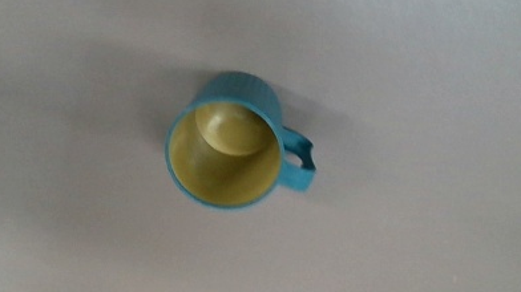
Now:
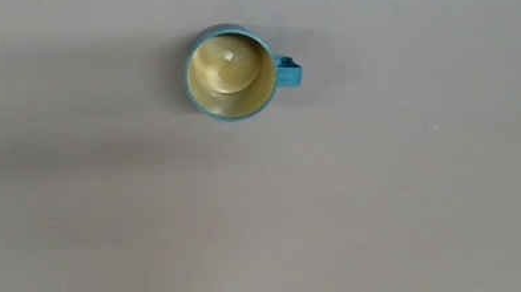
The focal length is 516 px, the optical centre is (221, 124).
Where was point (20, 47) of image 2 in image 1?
[8, 14]
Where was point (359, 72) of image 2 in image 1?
[387, 184]
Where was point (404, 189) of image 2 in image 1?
out of view
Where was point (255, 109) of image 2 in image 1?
[240, 201]
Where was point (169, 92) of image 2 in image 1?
[159, 125]
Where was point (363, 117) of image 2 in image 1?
[372, 235]
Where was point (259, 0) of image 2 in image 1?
[300, 61]
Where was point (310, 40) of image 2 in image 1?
[343, 127]
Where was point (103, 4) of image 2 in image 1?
[116, 0]
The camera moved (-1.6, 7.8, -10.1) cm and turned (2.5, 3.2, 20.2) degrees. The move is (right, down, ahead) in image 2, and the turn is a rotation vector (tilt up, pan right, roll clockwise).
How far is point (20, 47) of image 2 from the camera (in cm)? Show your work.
Same point in image 1: (8, 14)
Lens distortion: small
Without the rotation = (8, 14) rotated by (-2.5, -3.2, -20.2) degrees = (-47, 121)
Shift in y = 121 − 47 = 74 px
Pixels from centre = 121 − 124 = -3 px
Depth = (focal length × move down − pixels from centre × move ahead) ÷ shift = (516 × 7.8 − (-3) × (-10.1)) ÷ 74 = (4024.8 − 30.3) ÷ 74 = 3994.5 ÷ 74 = 54.0 cm
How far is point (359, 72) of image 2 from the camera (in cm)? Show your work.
Same point in image 1: (387, 184)
Lens distortion: small
Without the rotation = (387, 184) rotated by (-2.5, -3.2, -20.2) degrees = (371, 150)
Shift in y = 150 − 72 = 78 px
Pixels from centre = 150 − 124 = 26 px
Depth = (focal length × move down − pixels from centre × move ahead) ÷ shift = (516 × 7.8 − 26 × (-10.1)) ÷ 78 = (4024.8 − (-262.6)) ÷ 78 = 4287.4 ÷ 78 = 55.0 cm
